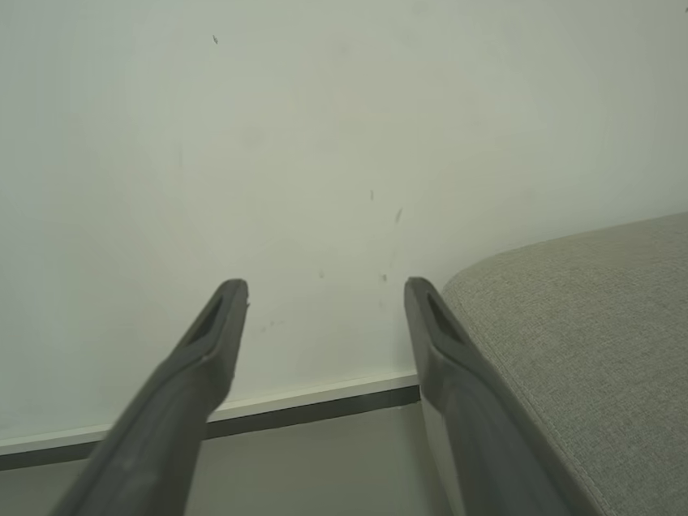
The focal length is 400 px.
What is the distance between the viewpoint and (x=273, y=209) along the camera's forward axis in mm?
514

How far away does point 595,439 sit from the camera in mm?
216

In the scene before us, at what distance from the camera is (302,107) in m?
0.469

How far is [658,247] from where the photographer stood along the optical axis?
0.343 m

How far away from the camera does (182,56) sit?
43.7 cm

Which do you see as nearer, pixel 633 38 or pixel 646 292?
pixel 646 292

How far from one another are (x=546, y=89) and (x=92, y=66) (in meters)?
0.527

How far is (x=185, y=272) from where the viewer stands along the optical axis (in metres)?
0.538

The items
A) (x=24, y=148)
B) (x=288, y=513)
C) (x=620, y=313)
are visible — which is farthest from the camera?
(x=288, y=513)

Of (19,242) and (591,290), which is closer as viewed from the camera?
(591,290)

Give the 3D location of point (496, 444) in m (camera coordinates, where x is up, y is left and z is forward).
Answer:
(-0.031, -0.025, 0.062)

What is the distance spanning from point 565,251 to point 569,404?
7.45 inches

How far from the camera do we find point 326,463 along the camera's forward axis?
1.936 feet

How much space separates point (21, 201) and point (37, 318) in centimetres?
17.6

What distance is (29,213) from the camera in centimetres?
48.9

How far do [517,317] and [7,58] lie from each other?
591 mm

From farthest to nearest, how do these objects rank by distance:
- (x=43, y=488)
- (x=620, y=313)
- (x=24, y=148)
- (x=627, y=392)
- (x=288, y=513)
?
1. (x=43, y=488)
2. (x=288, y=513)
3. (x=24, y=148)
4. (x=620, y=313)
5. (x=627, y=392)

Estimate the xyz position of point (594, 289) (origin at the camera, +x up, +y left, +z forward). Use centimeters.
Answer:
(-2.5, -20.2, 31.3)

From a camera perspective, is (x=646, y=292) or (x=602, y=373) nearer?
(x=602, y=373)

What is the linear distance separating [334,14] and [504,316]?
0.362 metres

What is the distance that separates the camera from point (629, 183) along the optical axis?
0.536 m

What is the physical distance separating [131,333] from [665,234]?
0.669 metres

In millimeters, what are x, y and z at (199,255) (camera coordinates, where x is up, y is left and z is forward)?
(3, 197, 530)
